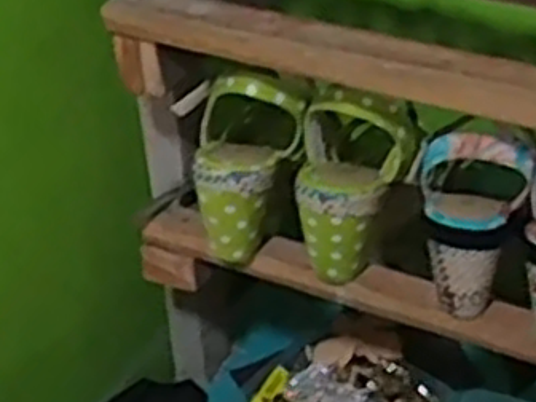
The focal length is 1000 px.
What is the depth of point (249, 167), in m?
0.713
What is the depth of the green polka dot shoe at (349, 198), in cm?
72.8
